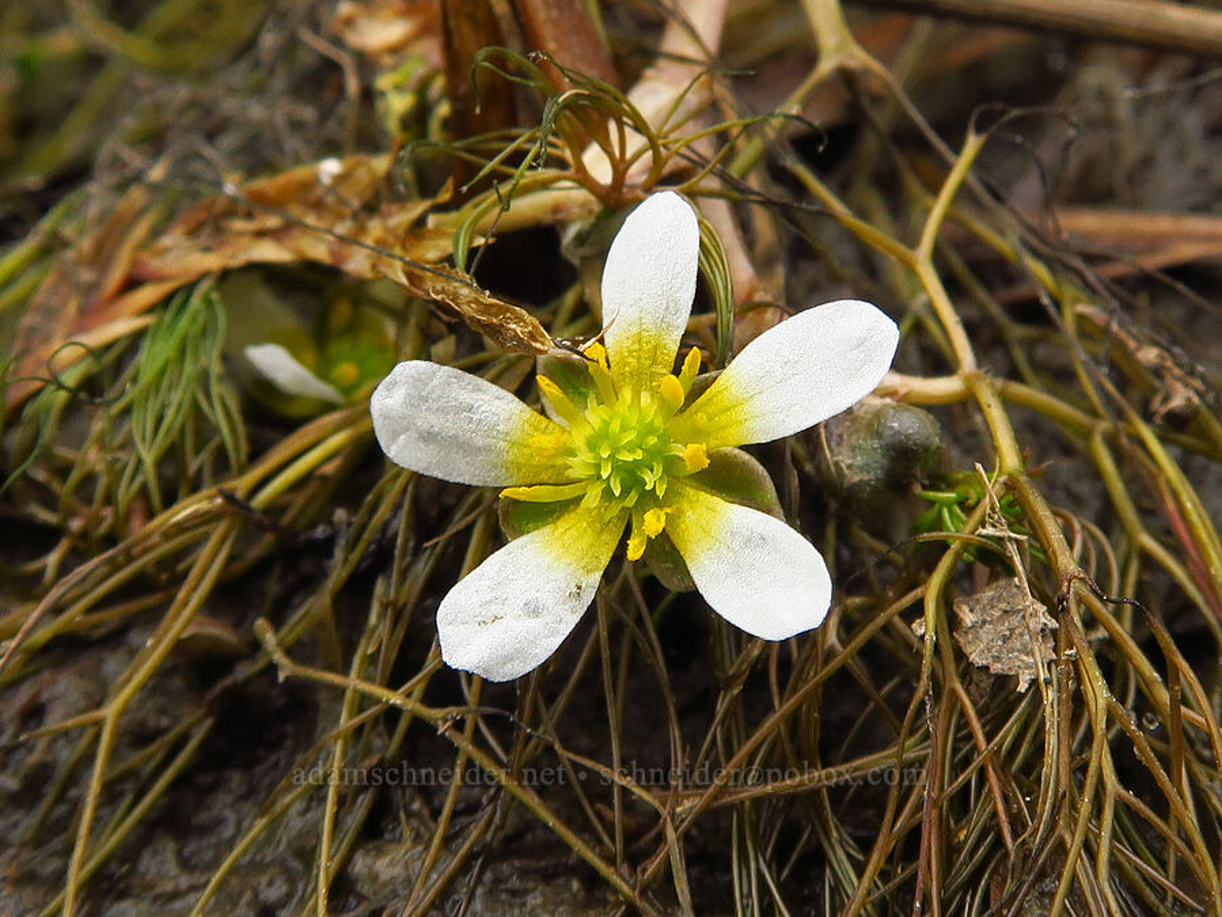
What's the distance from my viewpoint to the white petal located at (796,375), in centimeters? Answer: I'd say 3.8 cm.
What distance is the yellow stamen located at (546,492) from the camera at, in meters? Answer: The yellow stamen located at (546,492) sits about 0.038 m away.
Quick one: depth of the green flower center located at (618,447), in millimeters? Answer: 38 mm or so.
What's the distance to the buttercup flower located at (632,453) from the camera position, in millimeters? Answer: Estimated at 38 mm.
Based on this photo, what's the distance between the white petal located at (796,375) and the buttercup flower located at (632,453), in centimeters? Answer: Looks like 0.5 cm.
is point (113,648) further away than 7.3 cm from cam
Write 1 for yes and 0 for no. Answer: 0
